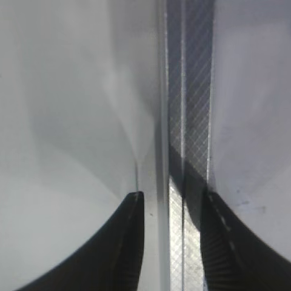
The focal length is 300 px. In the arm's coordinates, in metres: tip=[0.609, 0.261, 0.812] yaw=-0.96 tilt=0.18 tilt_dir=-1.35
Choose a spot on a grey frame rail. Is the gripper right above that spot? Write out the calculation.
Grey frame rail: pixel (164, 133)
Spot straight below the gripper: (167, 200)
Offset right in the picture ≈ -0.002 m
Offset up in the picture ≈ 0.032 m
Picture right, in the arm's axes = (cos(yaw), sin(yaw)) = (cos(-0.96), sin(-0.96)) = (0.574, -0.819)
Picture up, in the arm's axes = (-sin(yaw), cos(yaw)) = (0.819, 0.574)
Move = offset right × picture right + offset up × picture up = -0.002 × (0.574, -0.819) + 0.032 × (0.819, 0.574) = (0.025, 0.020) m
Goal = tip + move = (0.609, 0.261) + (0.025, 0.020) = (0.634, 0.281) m
Distance to move = √(0.025² + 0.020²) = 0.032 m
Lined up (within 0.02 m)? 0.032 ≥ 0.02, so no
